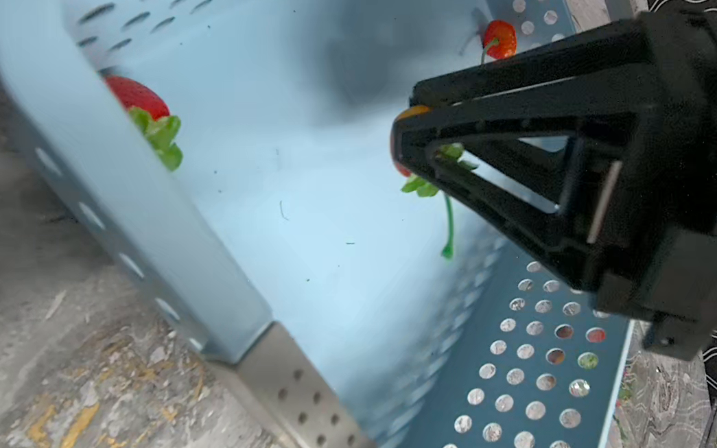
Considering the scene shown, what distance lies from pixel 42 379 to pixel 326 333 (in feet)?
0.313

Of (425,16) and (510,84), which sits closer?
(510,84)

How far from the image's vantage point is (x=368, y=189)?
8.54 inches

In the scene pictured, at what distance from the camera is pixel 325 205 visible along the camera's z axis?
0.200 metres

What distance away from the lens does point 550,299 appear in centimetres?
24.1

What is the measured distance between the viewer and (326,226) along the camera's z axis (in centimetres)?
20.0

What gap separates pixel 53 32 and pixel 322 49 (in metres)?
0.138

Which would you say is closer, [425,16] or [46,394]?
[46,394]

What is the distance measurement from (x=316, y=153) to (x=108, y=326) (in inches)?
3.82

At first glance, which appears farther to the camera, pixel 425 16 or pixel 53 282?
pixel 425 16

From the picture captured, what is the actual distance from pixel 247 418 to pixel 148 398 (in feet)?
0.116

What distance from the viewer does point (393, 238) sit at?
226 millimetres

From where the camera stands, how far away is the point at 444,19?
0.263m

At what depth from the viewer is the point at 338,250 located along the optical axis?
20.3 centimetres

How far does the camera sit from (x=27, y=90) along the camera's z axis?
0.075m

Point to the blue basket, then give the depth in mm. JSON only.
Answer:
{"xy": [123, 197], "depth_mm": 83}

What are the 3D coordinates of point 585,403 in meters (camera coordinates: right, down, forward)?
(0.101, 0.074, 0.194)

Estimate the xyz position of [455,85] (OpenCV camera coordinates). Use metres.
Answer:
(0.036, -0.047, 0.164)
